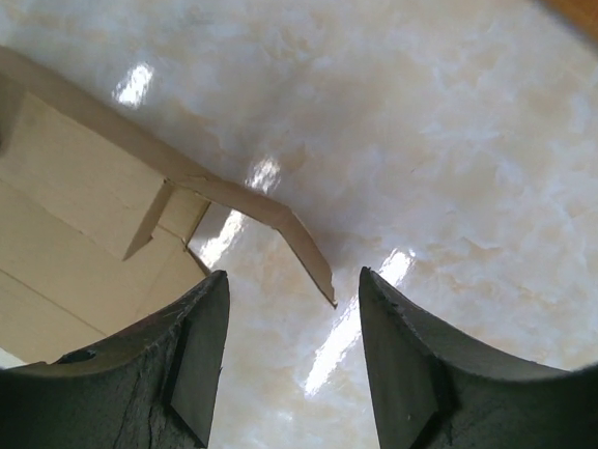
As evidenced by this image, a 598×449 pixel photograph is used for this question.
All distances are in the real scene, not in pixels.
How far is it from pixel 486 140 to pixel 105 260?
27.5 cm

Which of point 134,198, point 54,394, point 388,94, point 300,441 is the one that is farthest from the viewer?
point 300,441

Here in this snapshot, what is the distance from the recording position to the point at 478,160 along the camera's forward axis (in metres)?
0.266

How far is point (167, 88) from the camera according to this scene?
277 mm

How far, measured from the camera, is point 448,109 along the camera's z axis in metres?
0.265

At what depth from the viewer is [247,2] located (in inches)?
10.56

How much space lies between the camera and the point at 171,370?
0.081 m

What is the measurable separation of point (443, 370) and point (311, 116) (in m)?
0.227

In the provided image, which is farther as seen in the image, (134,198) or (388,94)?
(388,94)

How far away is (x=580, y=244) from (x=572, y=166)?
2.05 inches

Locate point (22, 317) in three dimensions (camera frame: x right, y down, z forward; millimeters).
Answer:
(-203, 69, 298)

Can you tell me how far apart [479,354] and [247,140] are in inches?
8.92

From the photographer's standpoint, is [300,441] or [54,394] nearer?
[54,394]

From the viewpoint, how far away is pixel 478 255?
0.890 feet

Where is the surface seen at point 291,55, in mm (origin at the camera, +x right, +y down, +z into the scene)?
(-5, -112, 269)

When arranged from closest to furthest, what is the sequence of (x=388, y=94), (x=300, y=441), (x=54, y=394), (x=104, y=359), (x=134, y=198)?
(x=54, y=394) < (x=104, y=359) < (x=134, y=198) < (x=388, y=94) < (x=300, y=441)

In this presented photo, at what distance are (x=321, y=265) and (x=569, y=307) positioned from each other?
172 millimetres

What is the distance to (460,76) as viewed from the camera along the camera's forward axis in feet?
0.860

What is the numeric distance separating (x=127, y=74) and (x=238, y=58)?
7.8cm

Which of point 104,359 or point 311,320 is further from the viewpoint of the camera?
point 311,320

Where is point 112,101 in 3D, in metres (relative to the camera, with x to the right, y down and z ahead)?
(-0.129, -0.085, 0.280)

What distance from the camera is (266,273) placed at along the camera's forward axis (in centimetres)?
28.3

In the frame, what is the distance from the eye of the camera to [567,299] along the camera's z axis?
27.0 centimetres
